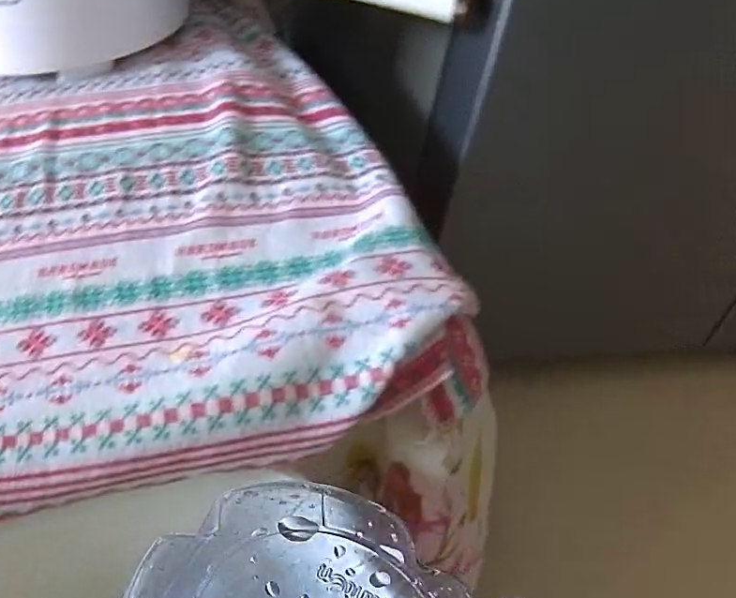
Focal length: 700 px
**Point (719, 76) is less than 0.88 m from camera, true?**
Yes.

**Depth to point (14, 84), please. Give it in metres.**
0.459 m.

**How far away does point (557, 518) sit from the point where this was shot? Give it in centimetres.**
64.3 cm.

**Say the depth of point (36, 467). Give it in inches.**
9.6 in.

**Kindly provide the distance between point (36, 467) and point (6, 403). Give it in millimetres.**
37 mm.

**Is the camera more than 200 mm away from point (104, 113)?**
Yes.

